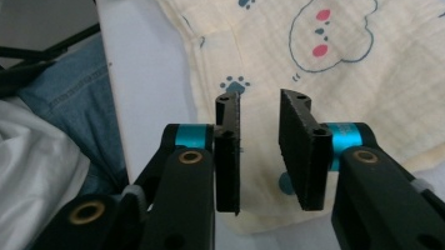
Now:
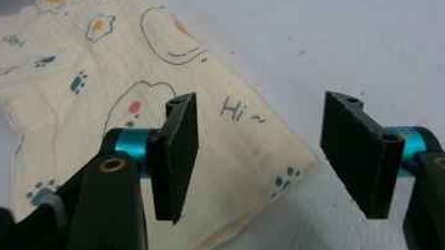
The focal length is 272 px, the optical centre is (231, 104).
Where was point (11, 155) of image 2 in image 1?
[183, 53]
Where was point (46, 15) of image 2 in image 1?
out of view
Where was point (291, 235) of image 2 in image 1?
out of view
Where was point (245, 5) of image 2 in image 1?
out of view
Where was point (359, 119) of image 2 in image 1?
on the gripper
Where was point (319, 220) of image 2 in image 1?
out of view
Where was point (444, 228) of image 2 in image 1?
on the gripper
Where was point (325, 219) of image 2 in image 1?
out of view
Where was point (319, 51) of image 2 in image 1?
out of view
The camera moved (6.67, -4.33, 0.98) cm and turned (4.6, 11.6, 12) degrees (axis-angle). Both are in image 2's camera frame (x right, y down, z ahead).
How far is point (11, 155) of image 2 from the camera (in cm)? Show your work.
In image 1: (183, 53)
Lens distortion: small
Corrected for the turn = (183, 53) rotated by (-4.6, -11.6, -12) degrees = (116, 90)
Parallax in x = 116 − 11 = 105 px
Pixels from centre = 116 − 231 = -115 px
Depth = (focal length × move right − pixels from centre × move ahead) ÷ parallax = (272 × 6.67 − (-115) × 0.98) ÷ 105 = (1814.24 − (-112.7)) ÷ 105 = 1926.94 ÷ 105 = 18.4 cm
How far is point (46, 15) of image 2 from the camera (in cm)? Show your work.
In image 1: out of view, so can't triangulate
Depth ≈ 26.3 cm
